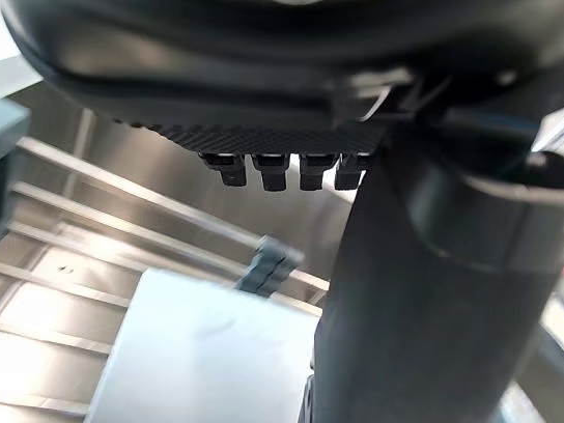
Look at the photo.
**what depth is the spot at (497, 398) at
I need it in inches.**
About 2.1 inches from the camera.

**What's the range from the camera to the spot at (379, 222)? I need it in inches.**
About 2.1 inches.

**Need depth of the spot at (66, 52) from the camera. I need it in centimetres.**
About 4.7 centimetres from the camera.

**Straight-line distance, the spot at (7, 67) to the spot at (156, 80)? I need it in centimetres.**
roughly 28.0 centimetres

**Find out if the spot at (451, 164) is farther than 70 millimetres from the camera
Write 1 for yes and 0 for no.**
0

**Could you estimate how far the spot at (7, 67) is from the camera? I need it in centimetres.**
Maybe 24.2 centimetres.

